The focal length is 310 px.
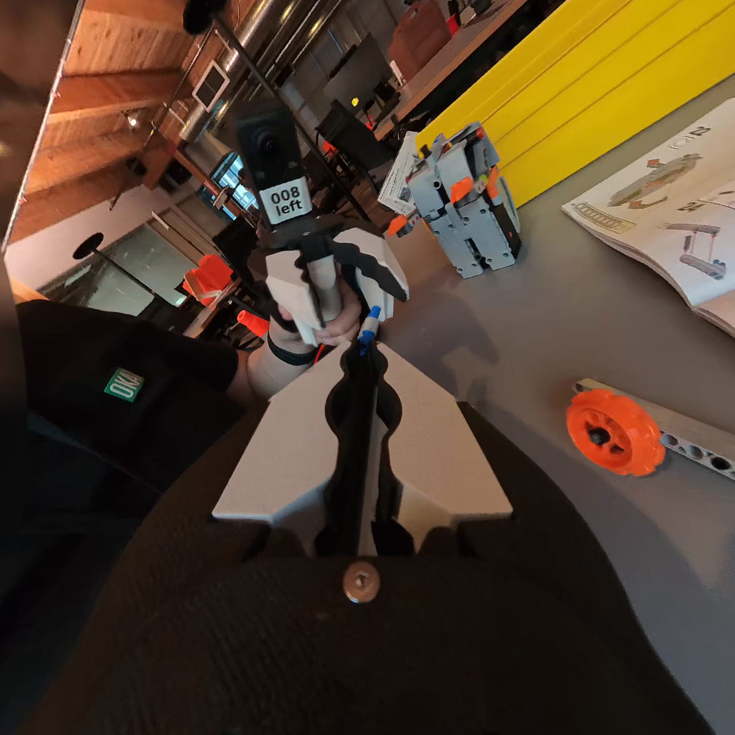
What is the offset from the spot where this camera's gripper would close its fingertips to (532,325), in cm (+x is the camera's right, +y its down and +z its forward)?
(12.7, -1.9, 8.1)

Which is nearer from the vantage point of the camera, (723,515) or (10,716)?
(723,515)

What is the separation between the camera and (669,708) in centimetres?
4.1

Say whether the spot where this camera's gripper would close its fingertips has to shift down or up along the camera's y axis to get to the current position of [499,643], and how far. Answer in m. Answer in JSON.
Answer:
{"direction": "down", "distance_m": 0.052}

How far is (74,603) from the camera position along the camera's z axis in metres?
0.207

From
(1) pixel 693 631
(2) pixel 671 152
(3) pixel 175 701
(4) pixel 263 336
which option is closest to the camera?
(3) pixel 175 701

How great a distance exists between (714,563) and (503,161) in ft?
1.146

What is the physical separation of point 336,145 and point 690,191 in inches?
85.02

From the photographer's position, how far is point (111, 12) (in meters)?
3.189

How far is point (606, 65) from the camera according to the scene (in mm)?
258

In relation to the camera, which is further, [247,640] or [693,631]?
[693,631]

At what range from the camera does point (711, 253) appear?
0.162 metres

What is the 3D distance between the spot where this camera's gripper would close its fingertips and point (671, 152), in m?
0.304

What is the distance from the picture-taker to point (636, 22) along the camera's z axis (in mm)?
239

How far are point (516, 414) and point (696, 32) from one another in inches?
13.26

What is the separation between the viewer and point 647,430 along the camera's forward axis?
0.407ft

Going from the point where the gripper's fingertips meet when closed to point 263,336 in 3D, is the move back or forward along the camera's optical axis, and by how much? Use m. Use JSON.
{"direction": "forward", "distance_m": 1.073}

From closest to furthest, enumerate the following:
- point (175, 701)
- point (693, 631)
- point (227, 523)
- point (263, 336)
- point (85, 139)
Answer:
point (175, 701), point (227, 523), point (693, 631), point (263, 336), point (85, 139)

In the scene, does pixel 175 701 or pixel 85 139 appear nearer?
pixel 175 701

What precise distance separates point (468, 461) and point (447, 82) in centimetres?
166.4

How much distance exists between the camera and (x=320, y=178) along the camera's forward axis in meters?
4.194

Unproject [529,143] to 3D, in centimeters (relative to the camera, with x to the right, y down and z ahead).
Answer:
(16.0, -22.1, 30.4)

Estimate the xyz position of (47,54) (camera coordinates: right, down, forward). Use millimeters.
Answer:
(-2379, -2328, 2294)

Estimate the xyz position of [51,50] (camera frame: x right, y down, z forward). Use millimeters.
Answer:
(-2334, -2339, 2275)

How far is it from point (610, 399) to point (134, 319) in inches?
17.58

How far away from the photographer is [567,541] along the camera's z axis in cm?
5.9

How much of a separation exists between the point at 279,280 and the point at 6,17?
13.028 ft
